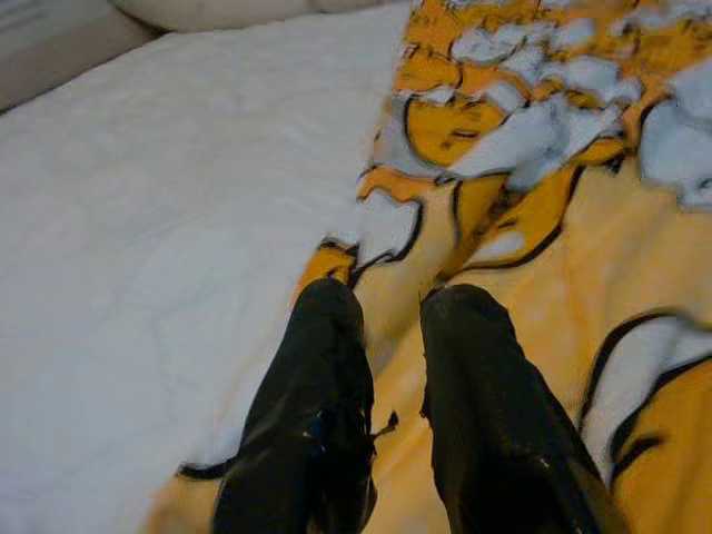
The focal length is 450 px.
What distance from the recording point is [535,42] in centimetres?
57.1

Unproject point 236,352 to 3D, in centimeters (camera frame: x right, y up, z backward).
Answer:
(-7.4, -5.6, -28.3)

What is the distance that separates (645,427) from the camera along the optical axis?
18.4 cm

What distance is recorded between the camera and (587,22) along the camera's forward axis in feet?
1.980

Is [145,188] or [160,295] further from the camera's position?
[145,188]

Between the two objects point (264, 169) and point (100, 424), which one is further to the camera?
point (264, 169)

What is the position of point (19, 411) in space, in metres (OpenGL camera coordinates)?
(-0.209, -0.092, -0.281)

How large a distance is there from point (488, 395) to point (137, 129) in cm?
69.3

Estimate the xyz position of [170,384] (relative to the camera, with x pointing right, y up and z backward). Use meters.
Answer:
(-0.112, -0.074, -0.273)

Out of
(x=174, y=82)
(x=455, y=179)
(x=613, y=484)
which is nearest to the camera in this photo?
(x=613, y=484)

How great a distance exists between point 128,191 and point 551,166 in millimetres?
423

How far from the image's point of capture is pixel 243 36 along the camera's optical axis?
38.43 inches

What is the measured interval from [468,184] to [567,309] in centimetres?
10.7

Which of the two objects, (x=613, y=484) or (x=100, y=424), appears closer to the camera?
(x=613, y=484)

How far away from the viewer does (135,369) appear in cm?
28.9

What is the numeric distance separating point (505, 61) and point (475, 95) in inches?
4.47

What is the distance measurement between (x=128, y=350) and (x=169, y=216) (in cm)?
16.8

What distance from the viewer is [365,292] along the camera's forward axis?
233 millimetres

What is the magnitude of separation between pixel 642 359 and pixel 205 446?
21.8 cm

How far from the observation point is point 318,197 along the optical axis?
1.334 feet

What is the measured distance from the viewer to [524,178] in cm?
32.7

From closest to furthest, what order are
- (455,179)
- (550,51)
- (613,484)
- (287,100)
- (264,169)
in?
(613,484), (455,179), (264,169), (550,51), (287,100)

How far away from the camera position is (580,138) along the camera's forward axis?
1.178 feet
